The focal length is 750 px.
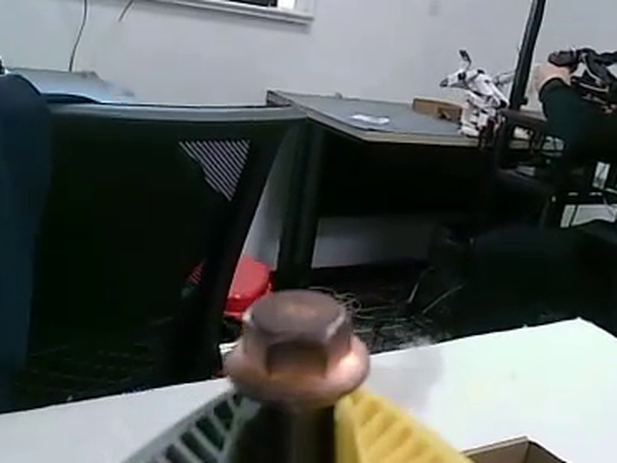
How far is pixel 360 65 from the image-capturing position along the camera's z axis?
2.31 metres

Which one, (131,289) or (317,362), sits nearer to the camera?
(317,362)

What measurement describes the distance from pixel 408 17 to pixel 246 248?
88.2cm

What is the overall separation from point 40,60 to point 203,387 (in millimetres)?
1587

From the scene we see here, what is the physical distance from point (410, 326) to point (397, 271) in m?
0.23

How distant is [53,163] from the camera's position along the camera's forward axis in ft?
1.81

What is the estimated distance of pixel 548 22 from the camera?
266.1cm

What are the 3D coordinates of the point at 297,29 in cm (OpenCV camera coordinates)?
(-3.1, -59.0, 218.7)

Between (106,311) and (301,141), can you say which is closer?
(106,311)

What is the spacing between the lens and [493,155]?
1989 mm

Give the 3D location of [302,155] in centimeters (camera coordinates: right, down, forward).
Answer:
(-1.6, -21.9, 214.3)

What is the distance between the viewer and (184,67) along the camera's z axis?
207.3 cm

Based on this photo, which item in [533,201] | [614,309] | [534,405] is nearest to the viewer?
[534,405]

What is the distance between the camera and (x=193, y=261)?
0.76 meters

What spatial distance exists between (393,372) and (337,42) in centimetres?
178.8

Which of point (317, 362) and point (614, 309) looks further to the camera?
point (614, 309)

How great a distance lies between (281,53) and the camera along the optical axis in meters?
2.19

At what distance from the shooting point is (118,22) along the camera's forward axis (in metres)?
1.97

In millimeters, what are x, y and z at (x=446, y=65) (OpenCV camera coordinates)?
(455, -545, 2447)

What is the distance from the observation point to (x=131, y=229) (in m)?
0.66

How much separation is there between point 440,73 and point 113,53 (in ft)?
3.45

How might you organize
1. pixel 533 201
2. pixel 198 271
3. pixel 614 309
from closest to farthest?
1. pixel 198 271
2. pixel 614 309
3. pixel 533 201

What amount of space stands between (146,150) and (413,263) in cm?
197.6
